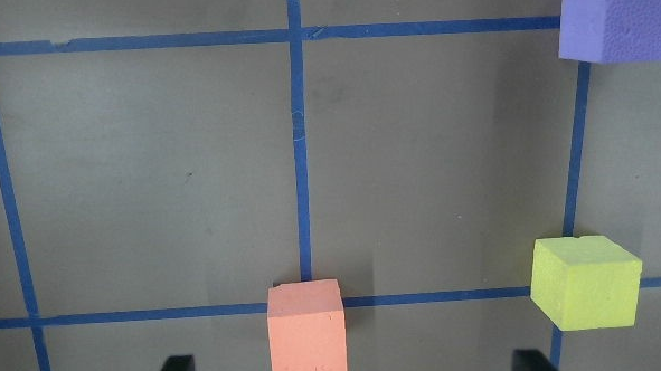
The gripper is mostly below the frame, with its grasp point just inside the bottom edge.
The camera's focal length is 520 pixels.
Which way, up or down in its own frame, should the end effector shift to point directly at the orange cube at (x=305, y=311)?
Go down.
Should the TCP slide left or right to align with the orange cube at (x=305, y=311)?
Left, no doubt.
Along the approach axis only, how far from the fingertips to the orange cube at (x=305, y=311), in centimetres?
Still 24.5 centimetres.
